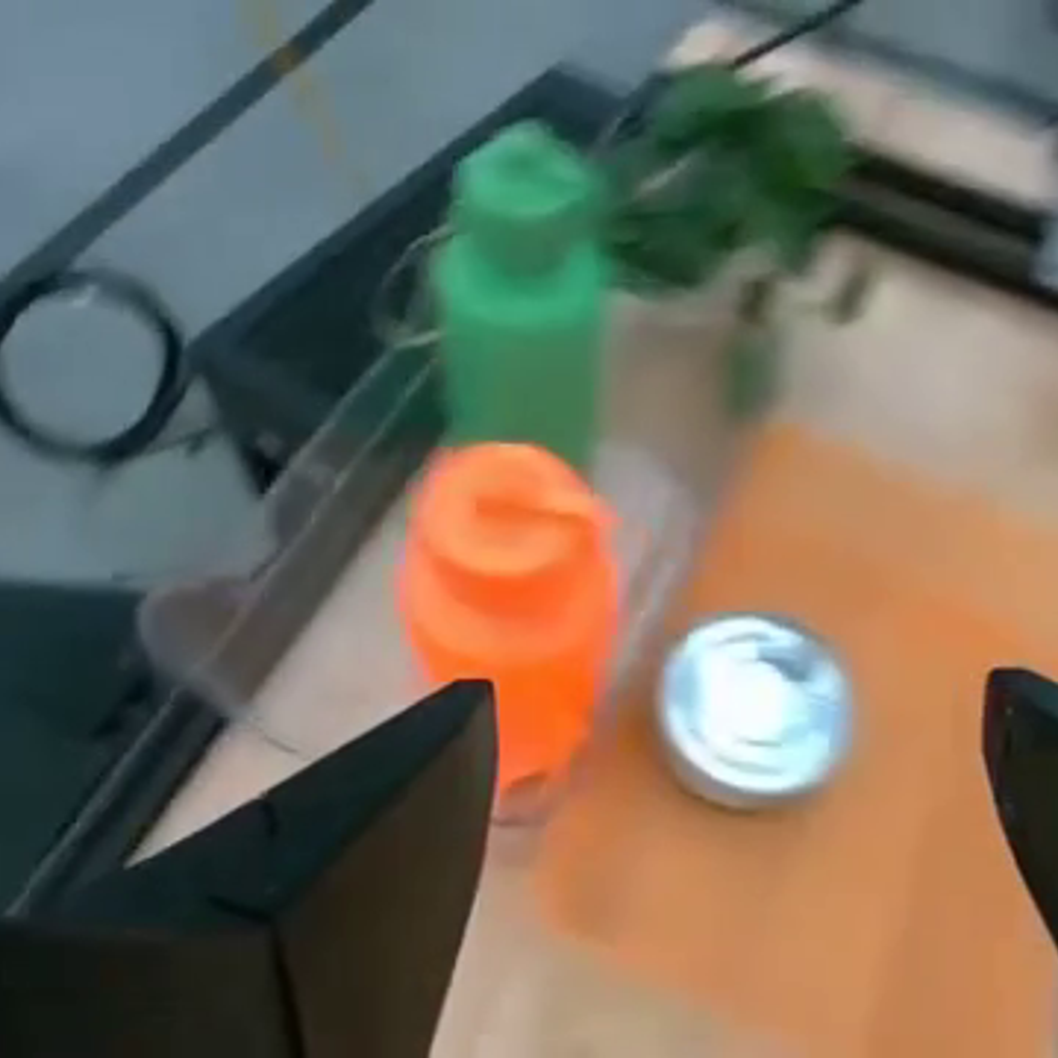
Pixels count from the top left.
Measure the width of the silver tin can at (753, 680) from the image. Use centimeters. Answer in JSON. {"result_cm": 8.6}
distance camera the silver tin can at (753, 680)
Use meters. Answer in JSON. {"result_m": 0.422}
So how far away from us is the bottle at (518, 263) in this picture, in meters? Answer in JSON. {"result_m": 0.375}
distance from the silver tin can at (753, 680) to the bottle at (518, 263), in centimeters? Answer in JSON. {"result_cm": 20.3}
